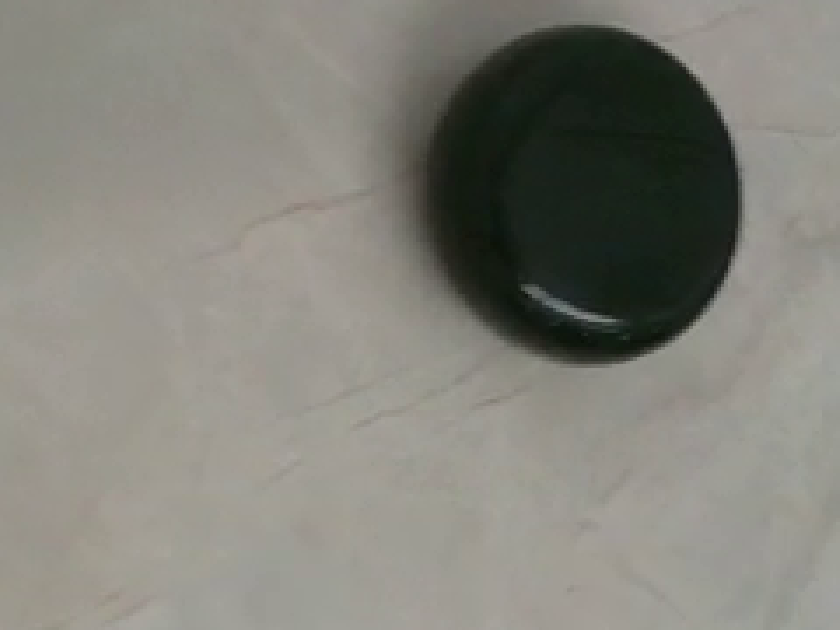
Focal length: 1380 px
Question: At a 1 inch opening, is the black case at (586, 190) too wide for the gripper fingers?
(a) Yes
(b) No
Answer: (a) Yes

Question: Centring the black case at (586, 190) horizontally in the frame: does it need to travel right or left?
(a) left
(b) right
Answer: (a) left

